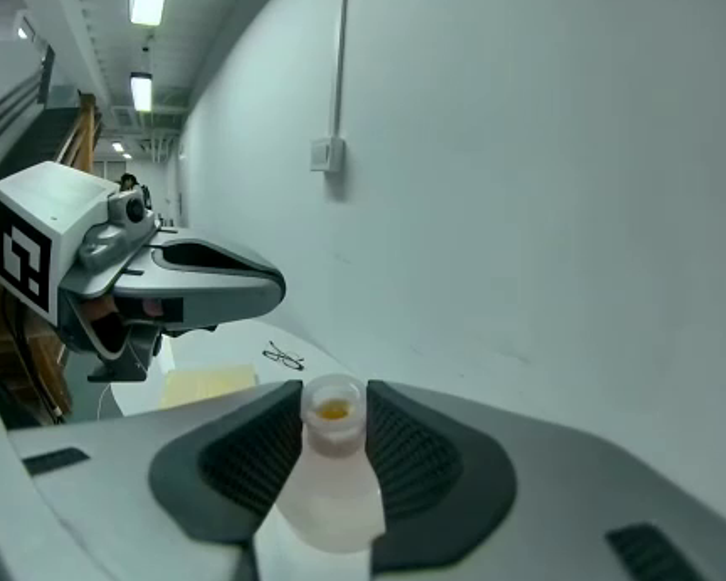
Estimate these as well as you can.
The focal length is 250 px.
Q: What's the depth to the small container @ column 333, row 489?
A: approx. 41 centimeters
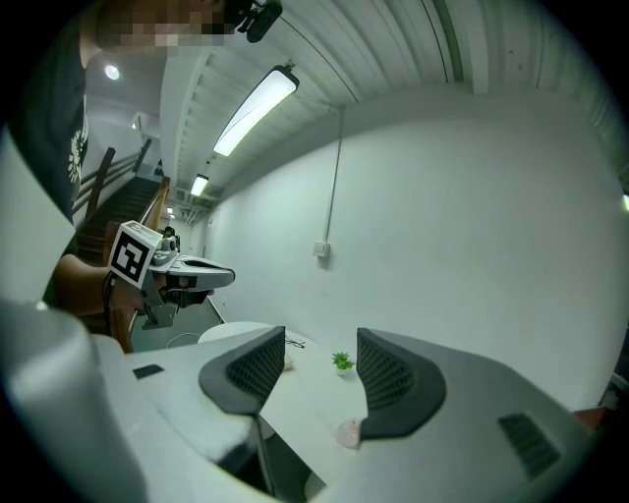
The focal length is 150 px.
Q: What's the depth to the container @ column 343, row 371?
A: approx. 57 centimeters
